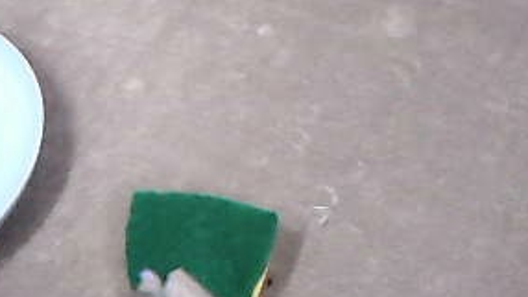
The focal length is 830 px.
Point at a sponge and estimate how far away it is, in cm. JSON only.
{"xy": [218, 238], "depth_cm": 35.9}
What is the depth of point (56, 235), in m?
0.409
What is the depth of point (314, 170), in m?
0.422
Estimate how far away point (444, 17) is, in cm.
48.3
